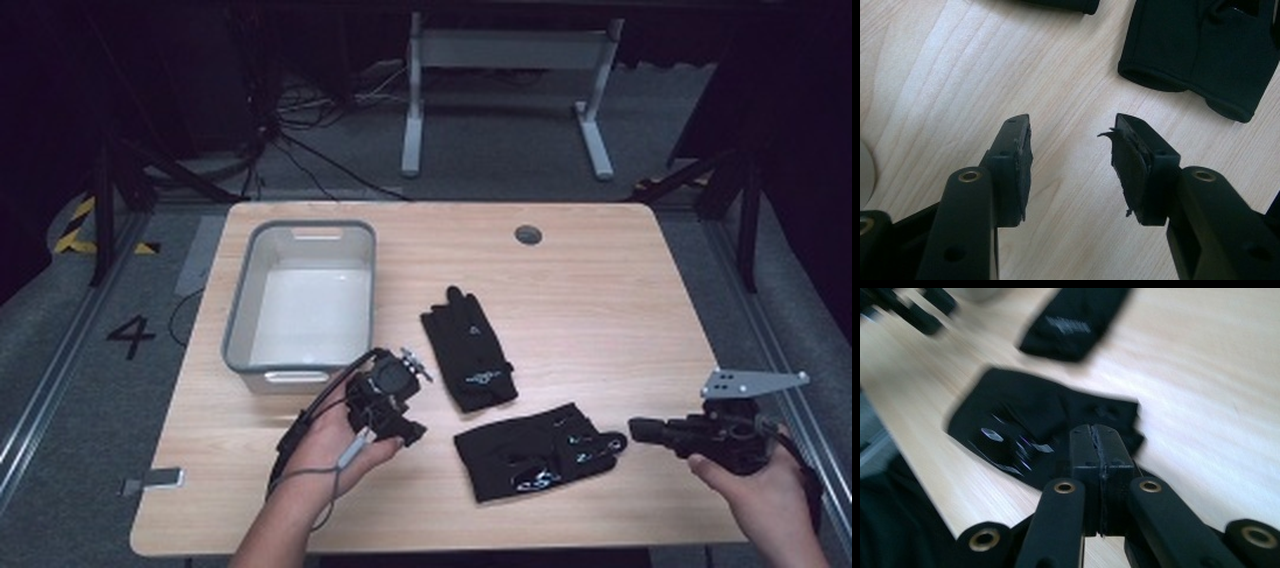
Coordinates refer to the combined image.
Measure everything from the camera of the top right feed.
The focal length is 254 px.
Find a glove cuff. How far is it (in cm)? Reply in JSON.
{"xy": [1204, 57], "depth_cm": 15.4}
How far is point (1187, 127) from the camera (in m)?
0.16
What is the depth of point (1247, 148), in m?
0.16
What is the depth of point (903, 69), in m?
0.14
